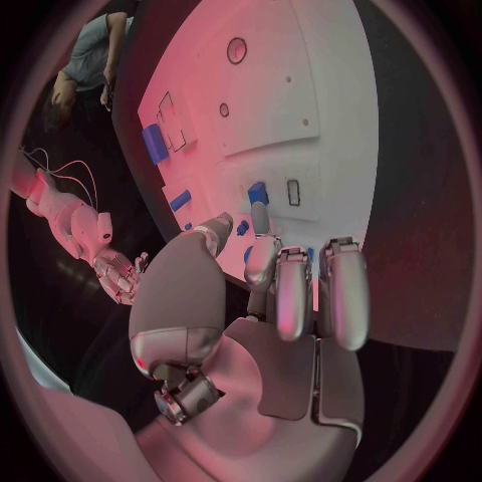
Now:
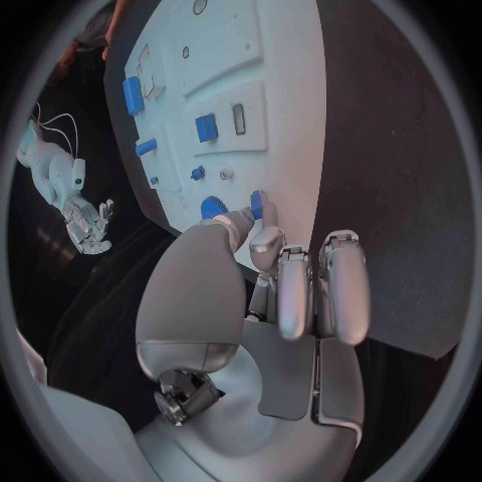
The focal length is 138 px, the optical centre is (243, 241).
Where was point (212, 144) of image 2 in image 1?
[261, 208]
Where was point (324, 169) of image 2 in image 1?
[367, 235]
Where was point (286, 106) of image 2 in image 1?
[340, 185]
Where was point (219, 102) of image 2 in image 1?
[271, 174]
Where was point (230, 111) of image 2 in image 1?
[284, 184]
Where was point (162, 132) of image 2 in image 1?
[195, 185]
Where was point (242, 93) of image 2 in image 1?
[298, 170]
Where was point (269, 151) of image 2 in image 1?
[321, 221]
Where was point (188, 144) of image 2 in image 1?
[231, 202]
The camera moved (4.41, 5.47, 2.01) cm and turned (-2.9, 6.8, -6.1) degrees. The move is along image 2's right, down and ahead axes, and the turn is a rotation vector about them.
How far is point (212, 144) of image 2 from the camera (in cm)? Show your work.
Same point in image 1: (261, 208)
Lens distortion: too large to triangulate
Depth by eye ~ 15.0 cm
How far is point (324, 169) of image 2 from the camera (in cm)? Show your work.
Same point in image 1: (367, 235)
Lens distortion: too large to triangulate
Depth by eye ~ 10.5 cm
